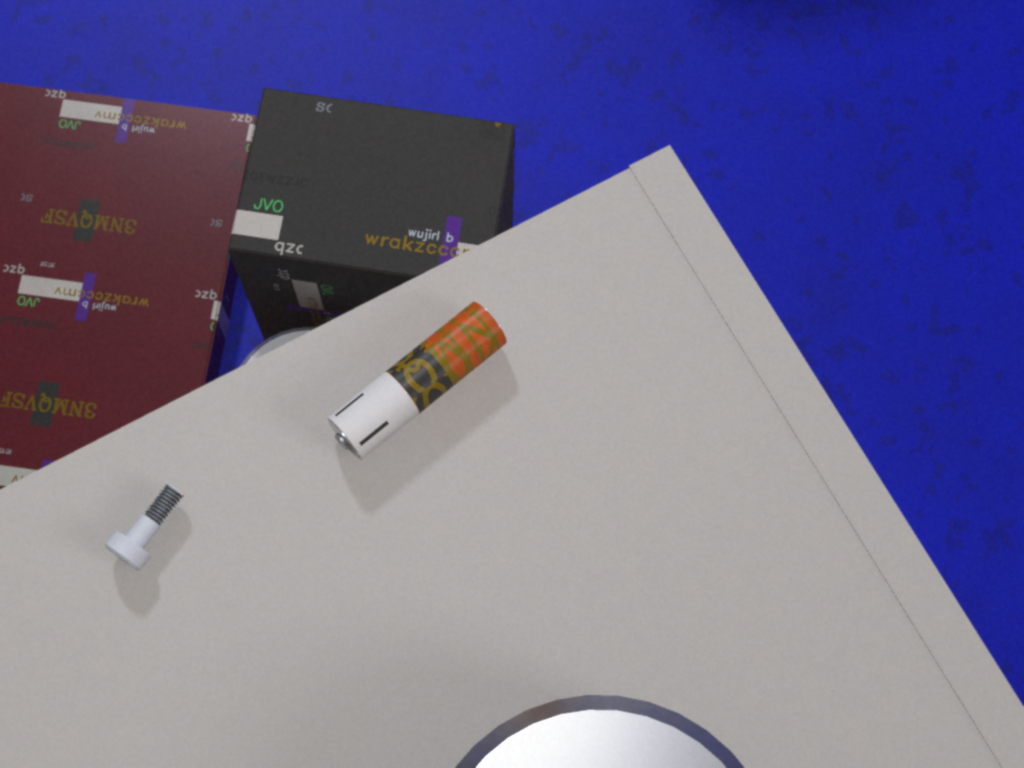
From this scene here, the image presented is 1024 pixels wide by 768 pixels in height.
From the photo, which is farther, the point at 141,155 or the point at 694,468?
the point at 141,155

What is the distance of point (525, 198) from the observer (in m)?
0.825

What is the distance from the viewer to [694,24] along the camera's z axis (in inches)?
33.57

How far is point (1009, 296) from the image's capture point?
81.3cm

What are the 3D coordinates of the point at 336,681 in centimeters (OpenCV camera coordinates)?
(-4.5, 7.5, 44.6)

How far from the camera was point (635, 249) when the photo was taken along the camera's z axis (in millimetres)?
481

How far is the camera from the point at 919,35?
852mm

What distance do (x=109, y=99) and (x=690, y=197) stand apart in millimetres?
408

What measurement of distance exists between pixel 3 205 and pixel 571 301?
0.406m

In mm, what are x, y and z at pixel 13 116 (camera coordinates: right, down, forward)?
(-229, -123, 807)

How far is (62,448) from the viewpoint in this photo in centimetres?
76.1

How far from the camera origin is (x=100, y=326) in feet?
2.550

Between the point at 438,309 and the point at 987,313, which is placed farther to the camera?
the point at 987,313

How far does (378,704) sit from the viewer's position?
44.4cm

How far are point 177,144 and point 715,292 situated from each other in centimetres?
39.6

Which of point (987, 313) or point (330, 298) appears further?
point (987, 313)

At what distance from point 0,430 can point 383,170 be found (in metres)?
0.238
